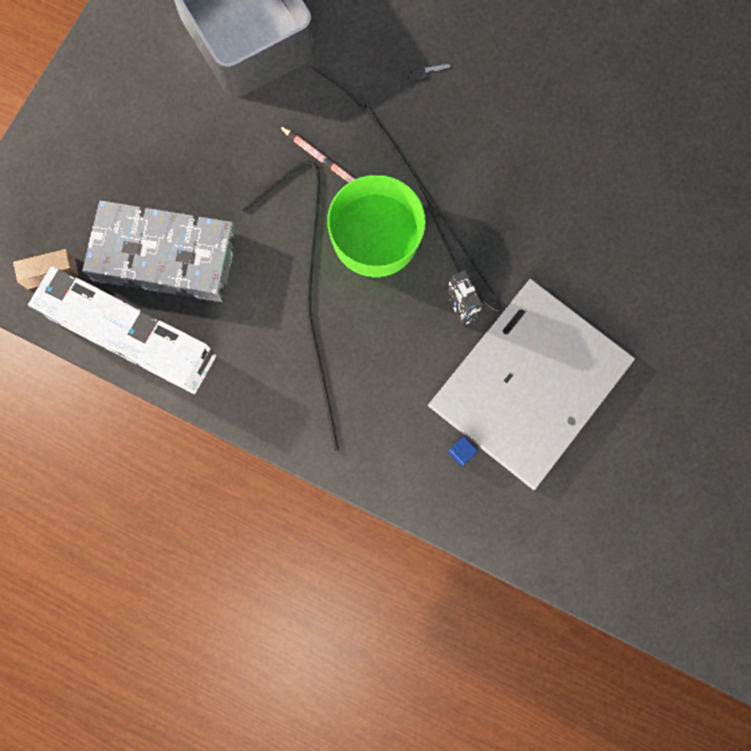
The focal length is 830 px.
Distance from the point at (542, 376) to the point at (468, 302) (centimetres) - 13 centimeters
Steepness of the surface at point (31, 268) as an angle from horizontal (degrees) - 1°
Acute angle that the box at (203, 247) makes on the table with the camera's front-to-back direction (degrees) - 85°
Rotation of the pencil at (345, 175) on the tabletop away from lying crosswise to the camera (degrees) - 38°
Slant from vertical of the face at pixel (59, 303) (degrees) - 90°
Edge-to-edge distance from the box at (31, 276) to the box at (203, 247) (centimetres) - 2 centimeters
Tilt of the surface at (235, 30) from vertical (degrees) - 90°
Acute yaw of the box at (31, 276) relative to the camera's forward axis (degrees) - 71°
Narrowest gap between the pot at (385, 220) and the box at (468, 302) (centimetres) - 6 centimeters
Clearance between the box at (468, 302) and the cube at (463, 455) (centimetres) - 14 centimeters
